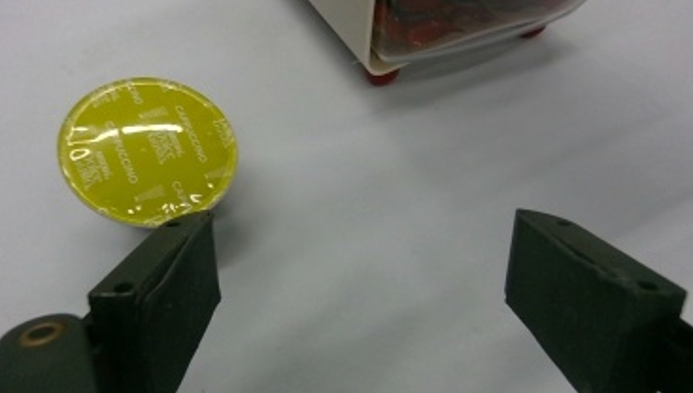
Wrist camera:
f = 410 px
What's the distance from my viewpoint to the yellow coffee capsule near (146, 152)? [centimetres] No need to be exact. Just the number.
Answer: 12
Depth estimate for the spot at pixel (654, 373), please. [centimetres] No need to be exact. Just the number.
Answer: 7
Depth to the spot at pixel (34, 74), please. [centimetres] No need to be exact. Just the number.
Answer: 20
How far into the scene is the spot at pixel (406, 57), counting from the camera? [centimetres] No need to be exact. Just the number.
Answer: 18
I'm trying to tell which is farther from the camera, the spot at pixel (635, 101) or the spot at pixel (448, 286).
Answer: spot at pixel (635, 101)
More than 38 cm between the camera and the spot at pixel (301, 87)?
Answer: No.
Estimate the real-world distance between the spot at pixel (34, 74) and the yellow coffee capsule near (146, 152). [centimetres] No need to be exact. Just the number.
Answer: 13
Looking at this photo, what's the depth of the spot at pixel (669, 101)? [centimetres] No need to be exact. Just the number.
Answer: 20
